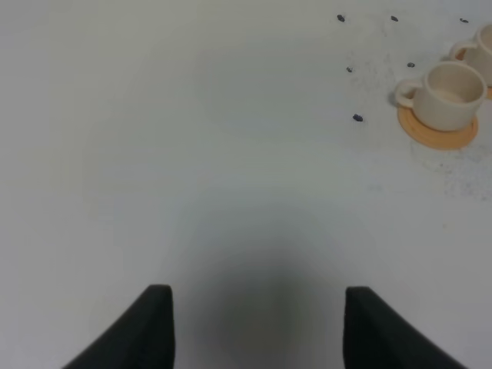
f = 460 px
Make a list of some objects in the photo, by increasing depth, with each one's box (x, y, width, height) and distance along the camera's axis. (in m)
round wooden coaster: [397, 106, 81, 44]; 0.425 m
beige cup: [395, 62, 92, 69]; 0.440 m

